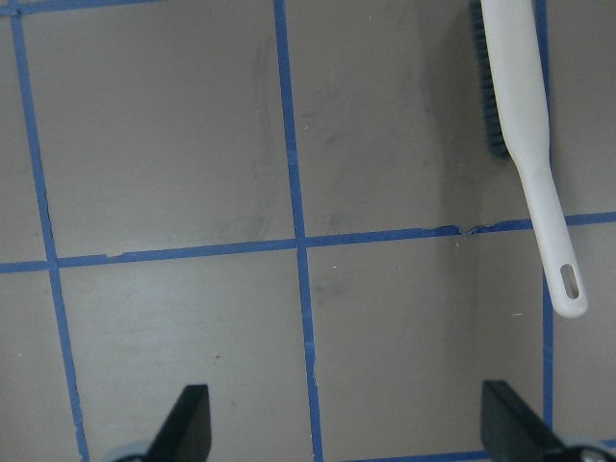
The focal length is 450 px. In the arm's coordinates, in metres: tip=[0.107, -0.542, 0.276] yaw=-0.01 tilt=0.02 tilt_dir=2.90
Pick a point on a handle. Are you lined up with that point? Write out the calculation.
Handle: pixel (568, 293)
Going straight down, the gripper lands at: (328, 265)
Error right in the picture ≈ 0.187 m
Error up in the picture ≈ -0.011 m
Picture right, in the arm's axes = (cos(yaw), sin(yaw)) = (cos(-0.01), sin(-0.01)) = (1.000, -0.010)
Picture up, in the arm's axes = (-sin(yaw), cos(yaw)) = (0.010, 1.000)
Move = error right · picture right + error up · picture up = 0.187 · (1.000, -0.010) + (-0.011) · (0.010, 1.000) = (0.187, -0.013) m
Goal = tip + move = (0.107, -0.542) + (0.187, -0.013) = (0.294, -0.555) m
Distance to move = √(0.187² + (-0.013)²) = 0.187 m
Lined up (within 0.02 m)? 0.187 ≥ 0.02, so no
